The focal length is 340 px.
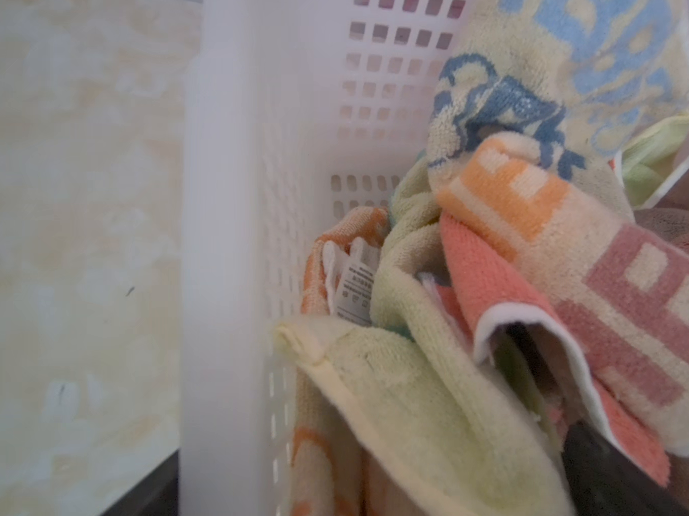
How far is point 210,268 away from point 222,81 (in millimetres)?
50

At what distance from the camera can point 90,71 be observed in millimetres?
208

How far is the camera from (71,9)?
215 millimetres

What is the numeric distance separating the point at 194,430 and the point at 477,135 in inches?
4.80

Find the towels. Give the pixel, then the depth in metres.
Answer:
[592,281], 0.090 metres

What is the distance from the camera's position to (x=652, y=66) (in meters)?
0.131

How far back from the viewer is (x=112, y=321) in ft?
0.601

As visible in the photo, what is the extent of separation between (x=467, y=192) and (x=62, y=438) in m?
0.199

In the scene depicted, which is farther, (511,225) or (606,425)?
(511,225)

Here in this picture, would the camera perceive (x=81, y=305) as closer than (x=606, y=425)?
No

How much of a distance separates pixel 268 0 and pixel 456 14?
81mm

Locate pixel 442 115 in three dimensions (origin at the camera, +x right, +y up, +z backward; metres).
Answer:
(0.038, 0.051, -0.125)

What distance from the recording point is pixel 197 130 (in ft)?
0.310

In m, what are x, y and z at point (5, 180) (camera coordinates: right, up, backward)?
(-0.162, 0.036, -0.191)

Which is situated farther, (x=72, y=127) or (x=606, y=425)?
(x=72, y=127)

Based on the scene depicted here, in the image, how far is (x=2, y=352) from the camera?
17.5cm

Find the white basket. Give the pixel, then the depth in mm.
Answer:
(235, 207), 91 mm

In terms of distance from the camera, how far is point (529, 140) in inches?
4.76

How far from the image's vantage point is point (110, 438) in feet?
0.567
